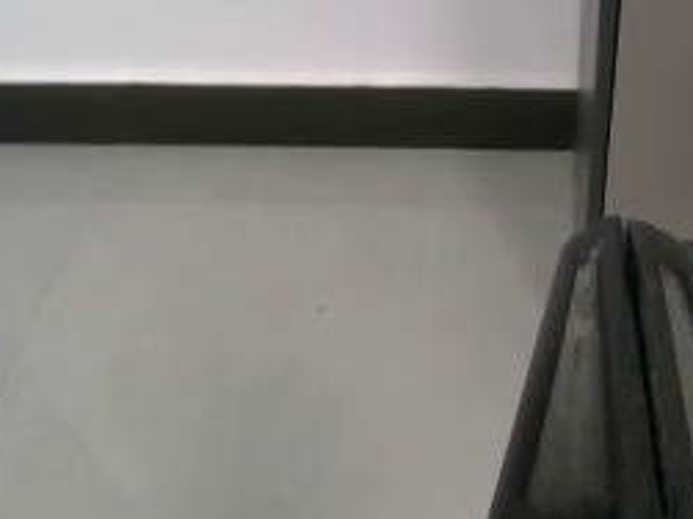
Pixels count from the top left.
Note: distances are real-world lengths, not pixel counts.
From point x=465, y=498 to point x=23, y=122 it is 502 mm.
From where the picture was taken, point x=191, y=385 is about 658 mm away.
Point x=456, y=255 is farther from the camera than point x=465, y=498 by 139 mm.
